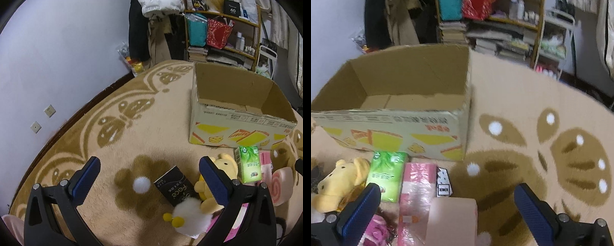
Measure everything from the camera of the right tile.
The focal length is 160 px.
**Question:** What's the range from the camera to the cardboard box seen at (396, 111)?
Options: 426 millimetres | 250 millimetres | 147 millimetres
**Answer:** 147 millimetres

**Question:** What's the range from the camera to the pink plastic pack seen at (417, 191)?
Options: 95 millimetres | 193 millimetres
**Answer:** 193 millimetres

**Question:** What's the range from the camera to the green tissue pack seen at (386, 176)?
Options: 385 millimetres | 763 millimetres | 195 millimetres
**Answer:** 195 millimetres

